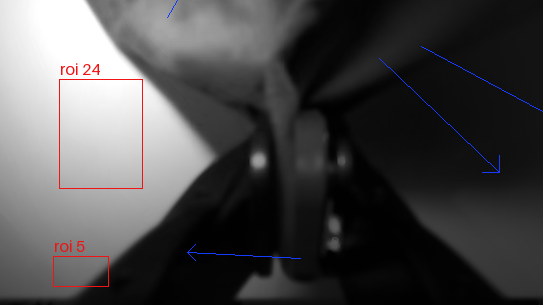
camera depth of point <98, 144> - 19.1 cm
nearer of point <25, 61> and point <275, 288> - Point <275, 288>
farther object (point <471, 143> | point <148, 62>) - Point <148, 62>
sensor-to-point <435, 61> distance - 14.3 cm
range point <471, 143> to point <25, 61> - 20.5 cm
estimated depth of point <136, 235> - 19.3 cm
